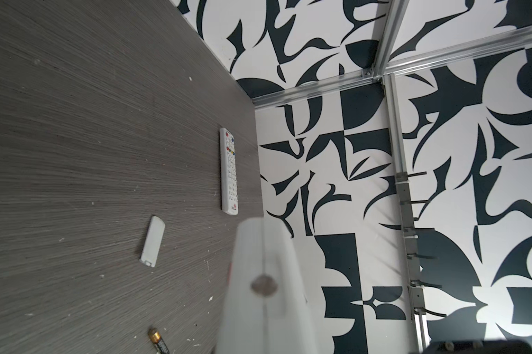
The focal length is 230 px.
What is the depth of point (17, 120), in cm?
18.8
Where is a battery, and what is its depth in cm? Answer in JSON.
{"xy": [154, 334], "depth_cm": 28.9}
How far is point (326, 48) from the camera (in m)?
0.643
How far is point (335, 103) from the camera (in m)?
0.803
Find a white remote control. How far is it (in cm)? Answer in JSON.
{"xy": [228, 154], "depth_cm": 52.8}
